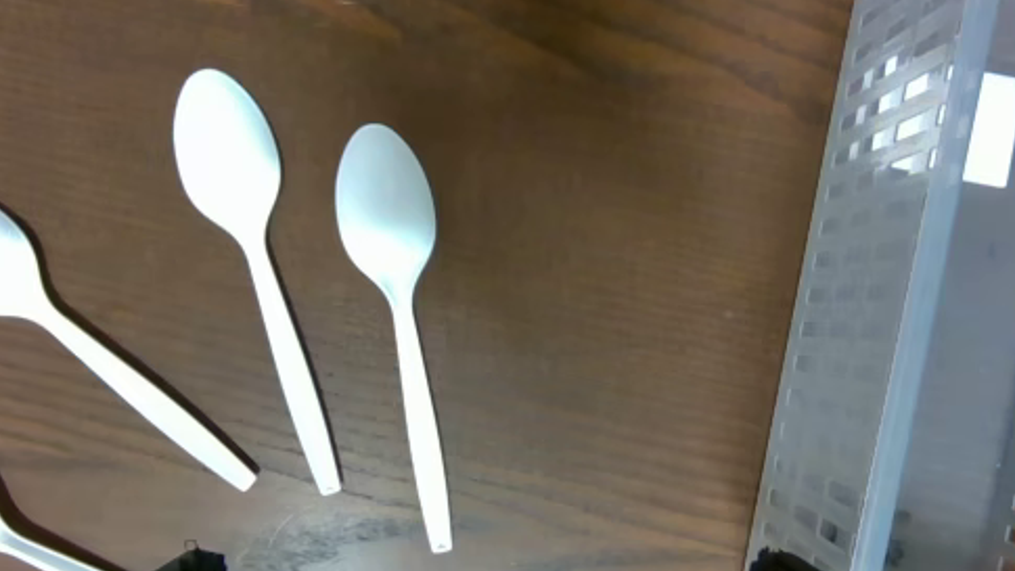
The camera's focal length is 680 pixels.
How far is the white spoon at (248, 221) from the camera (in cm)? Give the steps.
True size ~ 17.1 cm
Edges: (198, 71), (338, 490)
Apparent size = sqrt((338 - 198)**2 + (490 - 71)**2) = 442 px
Distance from the camera = focal length * true size / apparent size = 680 * 17.1 / 442 = 26.3 cm
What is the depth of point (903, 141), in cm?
21.6
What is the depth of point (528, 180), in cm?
27.1
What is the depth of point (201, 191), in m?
0.260
